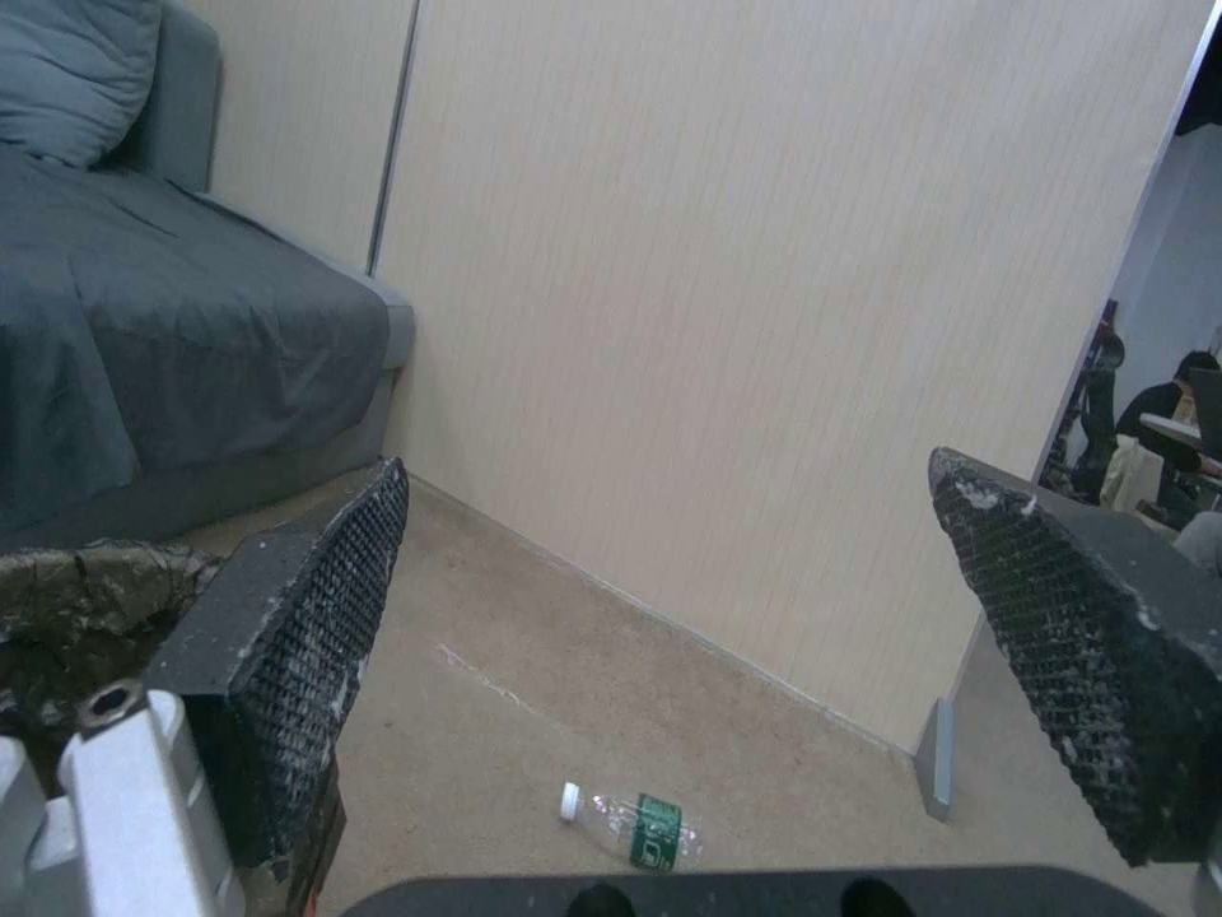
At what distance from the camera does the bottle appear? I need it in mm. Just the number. 755
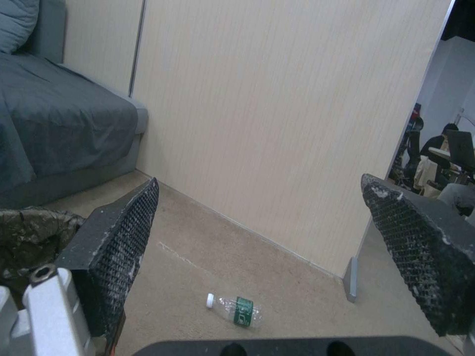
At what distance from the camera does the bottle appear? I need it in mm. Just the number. 760
